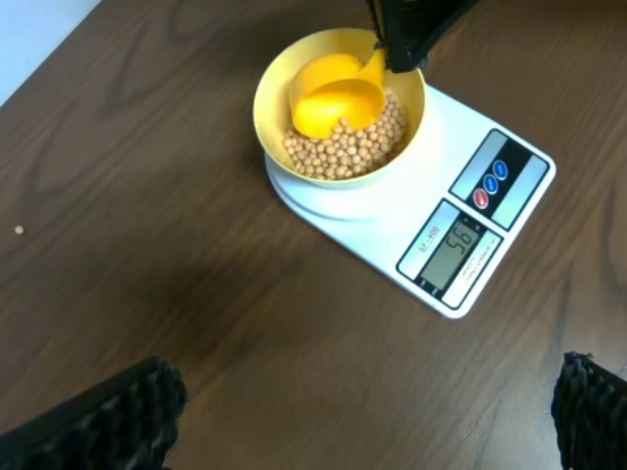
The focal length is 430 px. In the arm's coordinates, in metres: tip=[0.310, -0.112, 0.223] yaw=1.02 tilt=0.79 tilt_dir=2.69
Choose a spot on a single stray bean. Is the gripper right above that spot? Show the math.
Single stray bean: pixel (20, 231)
Going straight down, the gripper lands at: (400, 382)
Gap right in the image ≈ -0.332 m
Gap up in the image ≈ 0.121 m
Image right, in the arm's axes = (cos(yaw), sin(yaw)) = (cos(1.02), sin(1.02)) = (0.523, 0.852)
Image up, in the arm's axes = (-sin(yaw), cos(yaw)) = (-0.852, 0.523)
Move = gap right * image right + gap up * image up = -0.332 * (0.523, 0.852) + 0.121 * (-0.852, 0.523) = (-0.277, -0.220) m
Target = tip + move = (0.310, -0.112) + (-0.277, -0.220) = (0.033, -0.332) m
Distance to move = sqrt((-0.277)^2 + (-0.220)^2) = 0.354 m
Lined up (within 0.02 m)? 0.354 >= 0.02, so no
